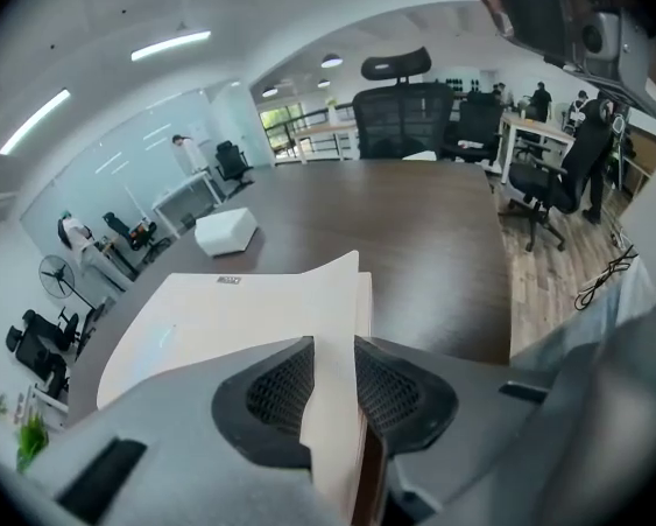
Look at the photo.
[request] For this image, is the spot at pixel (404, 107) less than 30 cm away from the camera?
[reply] No
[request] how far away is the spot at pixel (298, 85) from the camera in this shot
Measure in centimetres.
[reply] Somewhere near 359.7 cm.
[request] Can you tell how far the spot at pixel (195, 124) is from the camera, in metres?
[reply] 2.396 m or so.
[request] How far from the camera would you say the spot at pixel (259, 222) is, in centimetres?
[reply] 39.9 cm from the camera.
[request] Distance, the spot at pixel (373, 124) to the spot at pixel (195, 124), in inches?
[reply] roughly 151.8 in
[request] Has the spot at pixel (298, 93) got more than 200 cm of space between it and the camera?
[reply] Yes
